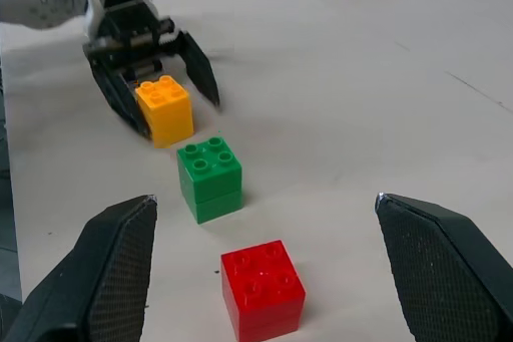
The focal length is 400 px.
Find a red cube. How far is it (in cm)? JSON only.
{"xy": [264, 290], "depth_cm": 18.0}
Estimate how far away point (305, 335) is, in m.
0.204
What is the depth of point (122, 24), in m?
0.313
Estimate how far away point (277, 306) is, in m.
0.178
